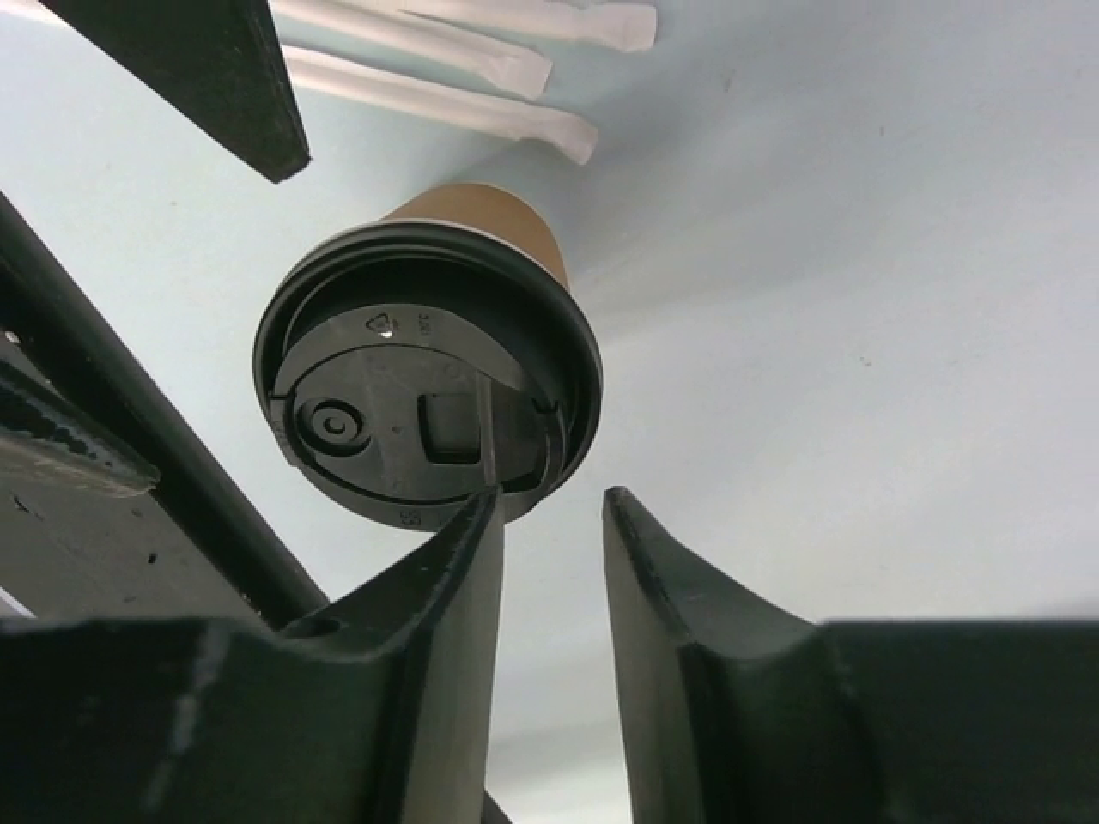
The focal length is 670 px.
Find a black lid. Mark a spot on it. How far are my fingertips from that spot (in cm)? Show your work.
Where the fingertips would meet: pixel (551, 492), depth ~ 14.9 cm
Black lid: pixel (430, 373), depth ~ 15.5 cm
Forward = object depth - fingertip depth = 15.5 - 14.9 = 0.6 cm
Right of the fingertips ~ -2.8 cm
Down from the fingertips ~ -2.7 cm
Total distance = sqrt(forward**2 + right**2 + down**2) = sqrt(0.6**2 + (-2.8)**2 + (-2.7)**2) = 3.9 cm
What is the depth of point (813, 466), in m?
0.30
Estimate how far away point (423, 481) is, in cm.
17.4
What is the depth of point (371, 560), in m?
0.34
